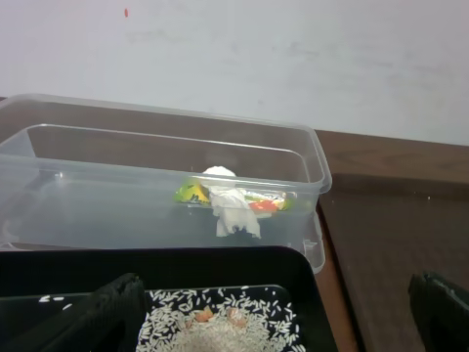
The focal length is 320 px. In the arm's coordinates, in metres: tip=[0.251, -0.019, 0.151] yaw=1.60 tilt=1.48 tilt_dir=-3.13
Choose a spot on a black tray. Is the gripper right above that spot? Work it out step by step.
Black tray: at (14, 274)
Going straight down, the gripper lands: below the picture
Error right in the picture ~ -0.178 m
Error up in the picture ~ 0.099 m
Picture right, in the arm's axes = (cos(yaw), sin(yaw)) = (cos(1.60), sin(1.60)) = (-0.029, 1.000)
Picture up, in the arm's axes = (-sin(yaw), cos(yaw)) = (-1.000, -0.029)
Move = error right * picture right + error up * picture up = -0.178 * (-0.029, 1.000) + 0.099 * (-1.000, -0.029) = (-0.094, -0.181) m
Goal = tip + move = (0.251, -0.019) + (-0.094, -0.181) = (0.157, -0.200) m
Distance to move = sqrt((-0.094)**2 + (-0.181)**2) = 0.204 m
Lined up (within 0.02 m)? 0.204 >= 0.02, so no
